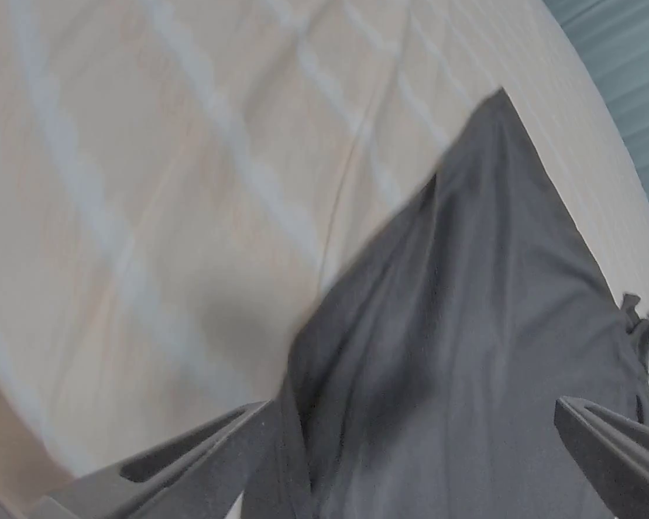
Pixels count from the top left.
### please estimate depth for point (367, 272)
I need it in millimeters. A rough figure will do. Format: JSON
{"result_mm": 160}

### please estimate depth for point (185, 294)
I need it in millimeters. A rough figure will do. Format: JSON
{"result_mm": 128}

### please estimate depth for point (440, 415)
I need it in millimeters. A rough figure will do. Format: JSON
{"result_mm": 157}

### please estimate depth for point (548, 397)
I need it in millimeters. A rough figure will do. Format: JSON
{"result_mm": 203}

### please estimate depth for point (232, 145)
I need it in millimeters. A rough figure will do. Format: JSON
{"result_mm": 148}

